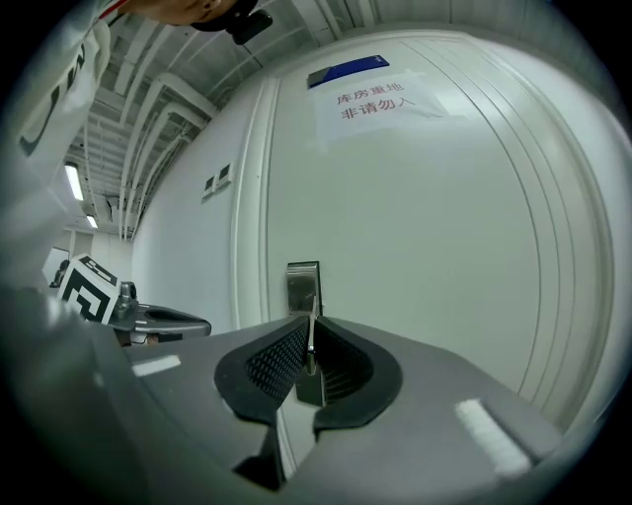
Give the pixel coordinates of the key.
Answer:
(310, 339)

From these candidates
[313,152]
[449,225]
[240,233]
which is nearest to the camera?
[449,225]

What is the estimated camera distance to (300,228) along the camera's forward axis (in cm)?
30.0

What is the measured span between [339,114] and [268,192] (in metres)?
0.27

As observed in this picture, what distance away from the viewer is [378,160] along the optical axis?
245 millimetres

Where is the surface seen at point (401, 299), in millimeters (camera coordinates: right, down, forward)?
(136, 80, 210)

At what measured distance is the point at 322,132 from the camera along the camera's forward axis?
0.30m

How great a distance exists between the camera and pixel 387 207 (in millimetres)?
233

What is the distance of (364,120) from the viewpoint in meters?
0.26

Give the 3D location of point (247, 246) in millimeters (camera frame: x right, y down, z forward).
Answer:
(-168, -7, 349)

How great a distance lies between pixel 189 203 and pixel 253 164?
1.661 ft

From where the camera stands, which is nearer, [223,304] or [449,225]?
[449,225]

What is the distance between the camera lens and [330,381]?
8.0cm

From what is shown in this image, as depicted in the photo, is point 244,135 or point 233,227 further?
point 244,135

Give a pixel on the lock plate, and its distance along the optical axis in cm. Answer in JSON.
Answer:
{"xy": [304, 276], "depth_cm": 27.7}

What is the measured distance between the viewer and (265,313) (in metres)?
0.32

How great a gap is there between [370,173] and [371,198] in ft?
0.17

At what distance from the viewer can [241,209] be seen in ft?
1.21

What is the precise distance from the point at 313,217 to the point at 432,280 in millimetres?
235
